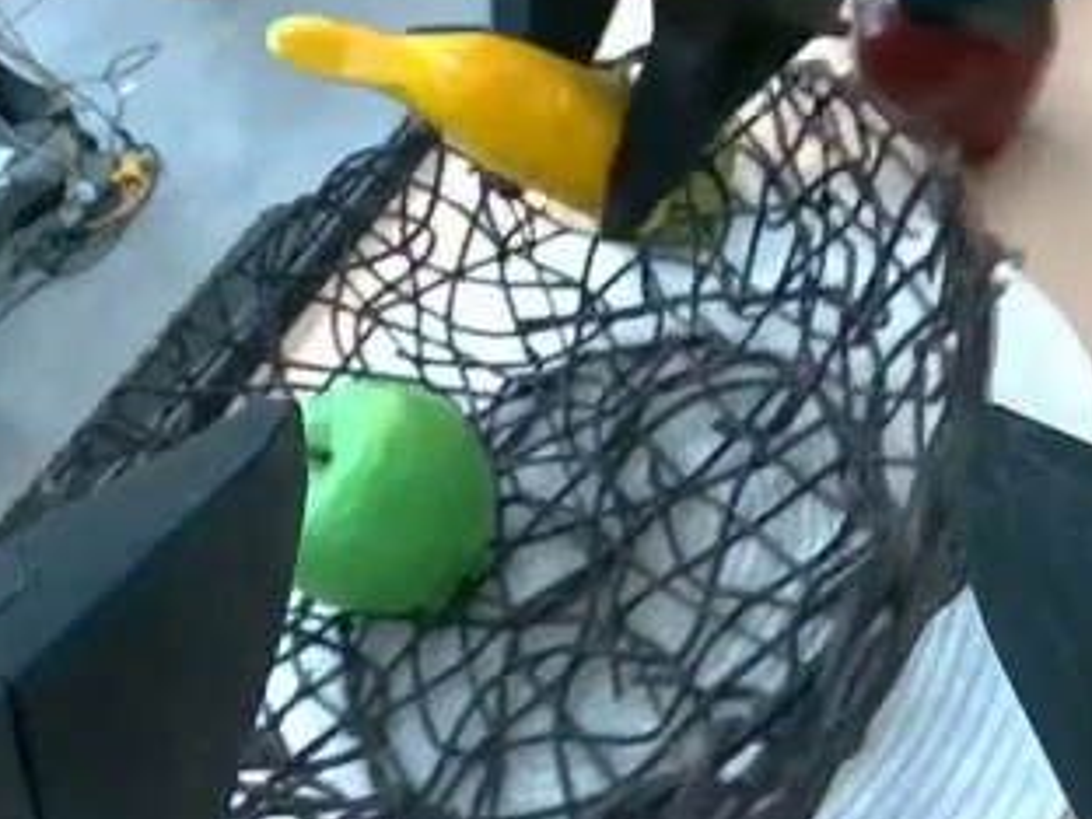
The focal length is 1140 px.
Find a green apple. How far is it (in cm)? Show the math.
Pixel: (397, 533)
Endpoints: (391, 615), (400, 384)
Apparent span = √((400 − 391)² + (615 − 384)²) = 231 px
True span ≈ 7.8 cm
Distance from the camera = focal length × true span ÷ apparent span = 1140 × 7.8 ÷ 231 = 38.5 cm
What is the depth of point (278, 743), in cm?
37.0
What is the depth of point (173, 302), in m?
2.582
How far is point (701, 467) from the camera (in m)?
0.401
